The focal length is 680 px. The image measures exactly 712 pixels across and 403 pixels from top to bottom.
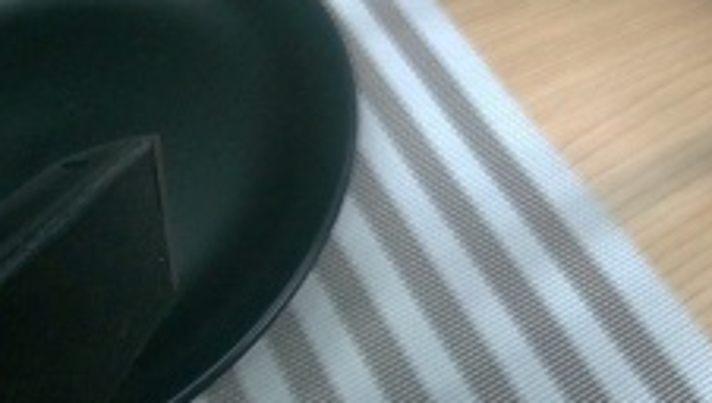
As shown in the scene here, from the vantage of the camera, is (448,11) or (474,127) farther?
(448,11)

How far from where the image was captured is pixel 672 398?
0.197 meters

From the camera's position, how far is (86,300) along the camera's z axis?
75 mm

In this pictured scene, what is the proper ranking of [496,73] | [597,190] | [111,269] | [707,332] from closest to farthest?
[111,269]
[707,332]
[597,190]
[496,73]

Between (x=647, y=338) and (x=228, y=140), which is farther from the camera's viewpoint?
(x=228, y=140)

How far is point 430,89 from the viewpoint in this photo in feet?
0.837

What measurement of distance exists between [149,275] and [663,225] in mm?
187

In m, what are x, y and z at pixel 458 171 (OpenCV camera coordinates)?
(0.036, -0.011, 0.238)

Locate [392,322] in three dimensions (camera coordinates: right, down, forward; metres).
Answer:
(0.012, 0.037, 0.215)

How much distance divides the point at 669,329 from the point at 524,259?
0.161 ft

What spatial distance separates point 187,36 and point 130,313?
0.198 m

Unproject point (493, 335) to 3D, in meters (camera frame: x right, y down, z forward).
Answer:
(0.043, 0.041, 0.210)

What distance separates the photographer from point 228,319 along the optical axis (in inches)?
7.65

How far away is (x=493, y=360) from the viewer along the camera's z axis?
0.207 m

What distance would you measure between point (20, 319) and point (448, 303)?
164 mm

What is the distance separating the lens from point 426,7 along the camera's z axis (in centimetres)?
27.5

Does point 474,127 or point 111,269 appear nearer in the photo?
point 111,269

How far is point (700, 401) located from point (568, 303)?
0.153 feet

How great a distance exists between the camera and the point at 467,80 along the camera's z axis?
25.6 cm

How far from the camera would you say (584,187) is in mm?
231

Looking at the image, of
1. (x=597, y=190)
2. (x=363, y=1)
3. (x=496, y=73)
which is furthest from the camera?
(x=363, y=1)

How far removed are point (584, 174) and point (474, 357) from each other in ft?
0.250

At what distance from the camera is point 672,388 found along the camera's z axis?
198 mm
